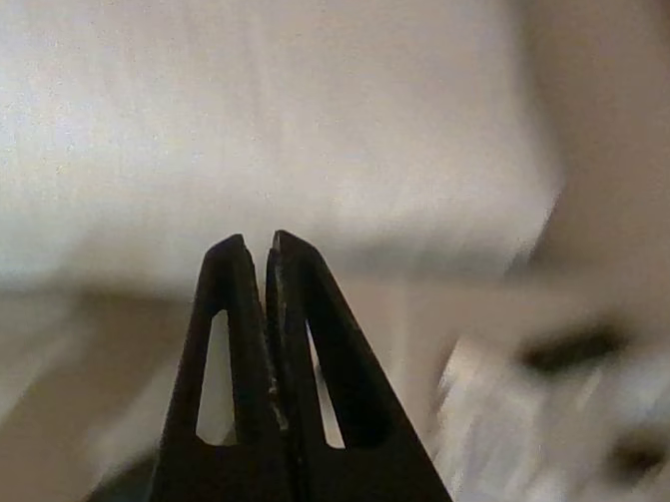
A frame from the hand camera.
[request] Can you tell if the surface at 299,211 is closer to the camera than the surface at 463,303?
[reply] yes
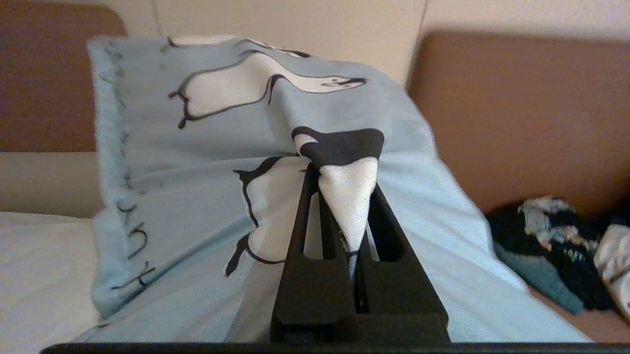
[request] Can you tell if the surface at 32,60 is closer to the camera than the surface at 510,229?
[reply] yes
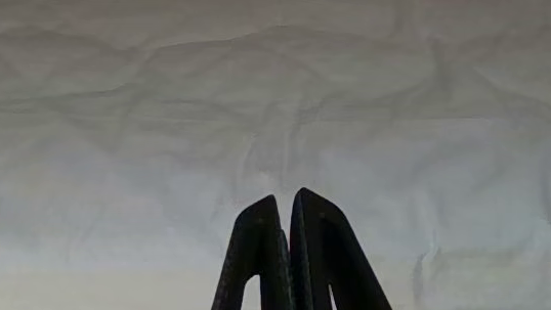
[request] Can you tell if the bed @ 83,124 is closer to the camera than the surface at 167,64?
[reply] yes
